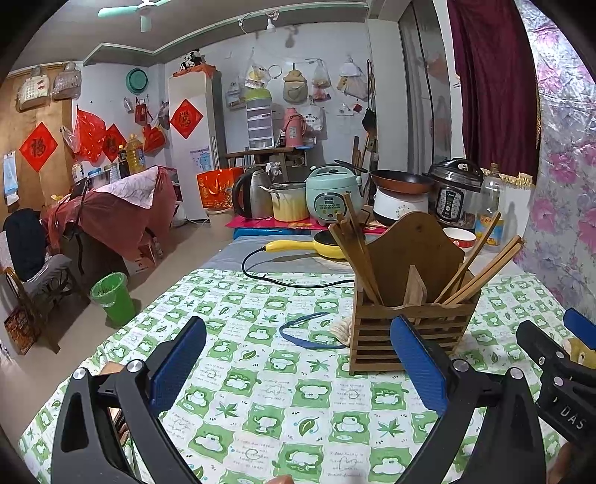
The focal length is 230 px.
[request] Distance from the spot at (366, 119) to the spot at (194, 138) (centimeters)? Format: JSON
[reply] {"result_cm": 176}
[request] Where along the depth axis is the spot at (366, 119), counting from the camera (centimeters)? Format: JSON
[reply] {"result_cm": 192}
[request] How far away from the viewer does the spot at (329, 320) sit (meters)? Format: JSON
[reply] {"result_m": 0.37}
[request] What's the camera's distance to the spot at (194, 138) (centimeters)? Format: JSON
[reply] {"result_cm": 198}
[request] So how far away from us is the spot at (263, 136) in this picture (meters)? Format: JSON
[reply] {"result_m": 1.89}
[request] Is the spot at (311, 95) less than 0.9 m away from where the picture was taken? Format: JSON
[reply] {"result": false}
